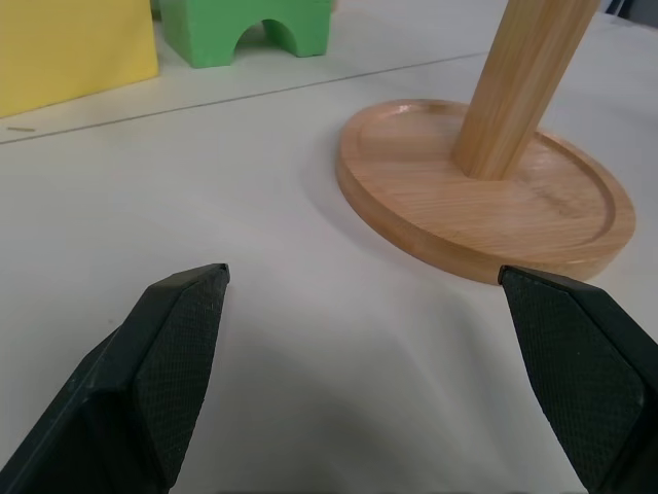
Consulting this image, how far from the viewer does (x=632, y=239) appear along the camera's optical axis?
0.17 m

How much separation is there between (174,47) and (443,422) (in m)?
0.27

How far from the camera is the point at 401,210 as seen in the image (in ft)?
0.49

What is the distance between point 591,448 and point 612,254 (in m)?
0.10

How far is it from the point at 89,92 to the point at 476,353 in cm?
22.7

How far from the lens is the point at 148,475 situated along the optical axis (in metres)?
0.07

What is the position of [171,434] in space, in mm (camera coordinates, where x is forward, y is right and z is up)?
(68, -27, -32)

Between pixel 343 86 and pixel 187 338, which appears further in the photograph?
pixel 343 86

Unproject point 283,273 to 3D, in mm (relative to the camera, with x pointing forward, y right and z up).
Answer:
(137, -16, -8)

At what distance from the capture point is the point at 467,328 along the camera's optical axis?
128mm

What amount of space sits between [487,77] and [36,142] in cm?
19.4

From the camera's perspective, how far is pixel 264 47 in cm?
29.3

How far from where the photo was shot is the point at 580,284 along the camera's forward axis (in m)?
0.08

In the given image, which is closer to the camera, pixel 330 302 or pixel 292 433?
pixel 292 433

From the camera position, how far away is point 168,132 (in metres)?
0.20

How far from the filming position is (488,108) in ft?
0.51

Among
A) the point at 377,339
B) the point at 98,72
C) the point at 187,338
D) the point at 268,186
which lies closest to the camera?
the point at 187,338

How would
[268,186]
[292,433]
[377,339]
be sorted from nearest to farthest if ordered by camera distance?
1. [292,433]
2. [377,339]
3. [268,186]

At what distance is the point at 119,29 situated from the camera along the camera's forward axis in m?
0.21

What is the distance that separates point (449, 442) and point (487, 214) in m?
0.09

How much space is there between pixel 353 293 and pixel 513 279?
52 millimetres

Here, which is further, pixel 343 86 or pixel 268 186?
pixel 343 86

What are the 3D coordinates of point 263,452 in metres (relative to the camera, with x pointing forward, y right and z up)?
(0.093, -0.015, -0.047)
